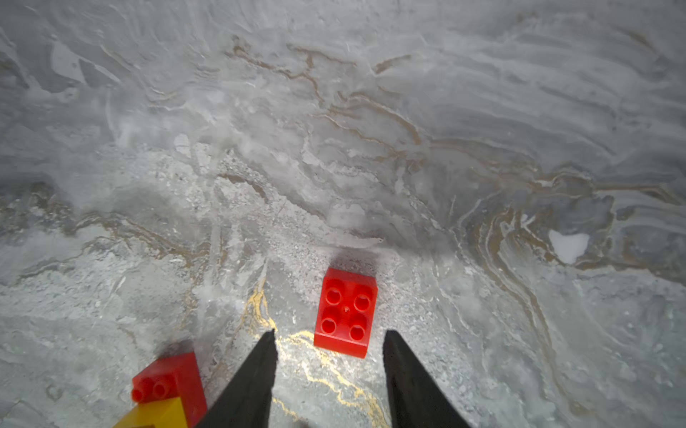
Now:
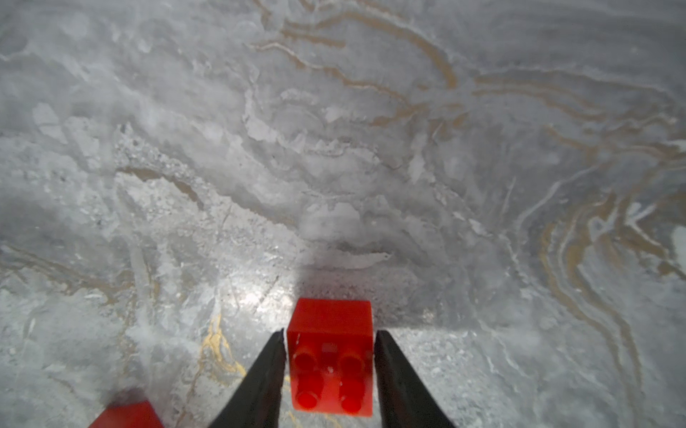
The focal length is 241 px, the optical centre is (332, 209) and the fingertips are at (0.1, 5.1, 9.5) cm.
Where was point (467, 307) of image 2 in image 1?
[432, 279]
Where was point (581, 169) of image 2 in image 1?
[491, 193]
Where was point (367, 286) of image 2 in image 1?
[367, 261]
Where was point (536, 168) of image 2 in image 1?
[466, 190]
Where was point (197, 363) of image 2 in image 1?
[240, 318]
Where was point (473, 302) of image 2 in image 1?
[436, 275]
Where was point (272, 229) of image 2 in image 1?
[309, 218]
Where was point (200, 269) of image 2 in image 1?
[257, 244]
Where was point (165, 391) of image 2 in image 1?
[209, 343]
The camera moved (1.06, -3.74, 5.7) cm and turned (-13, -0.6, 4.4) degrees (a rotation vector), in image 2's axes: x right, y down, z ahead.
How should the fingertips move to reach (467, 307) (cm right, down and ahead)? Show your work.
In image 1: (432, 279)
Lens distortion: small
Corrected for the turn = (432, 279) rotated by (13, 0.6, -4.4) degrees = (434, 215)
Shift in y = 215 - 307 = -92 px
Pixels from centre = 215 - 209 = 6 px
Depth = (focal length * move down - pixels from centre * move ahead) / shift = (241 * (-3.74) - 6 * 5.7) / (-92) = (-901.34 - 34.2) / (-92) = -935.54 / (-92) = 10.2 cm
Right of the camera: about 5.7 cm
Down from the camera: about 3.9 cm
From the fingertips = (right, down, depth) - fingertips = (5.7, 3.9, 10.2) - (0.1, 5.1, 9.5) = (5.6, -1.2, 0.7) cm
Is that point where the fingertips would close? no
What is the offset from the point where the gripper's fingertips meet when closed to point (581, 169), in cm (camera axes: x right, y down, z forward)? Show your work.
In image 1: (491, 193)
Lens distortion: small
Corrected for the turn = (491, 193) rotated by (13, 0.6, -4.4) degrees = (499, 123)
Shift in x = 499 - 581 = -82 px
Pixels from centre = 499 - 332 = 167 px
Depth = (focal length * move right - pixels from centre * move ahead) / shift = (241 * 1.06 - 167 * 5.7) / (-82) = (255.46 - 951.9) / (-82) = -696.44 / (-82) = 8.5 cm
Right of the camera = (x - centre x) * depth / focal length = (581 - 332) * 8.5 / 241 = 8.8 cm
Down from the camera = (y - centre y) * depth / focal length = (169 - 209) * 8.5 / 241 = -1.4 cm
From the fingertips = (right, down, depth) - fingertips = (8.8, -1.4, 8.5) - (0.1, 5.1, 9.5) = (8.7, -6.5, -1.0) cm
Is that point where the fingertips would close? no
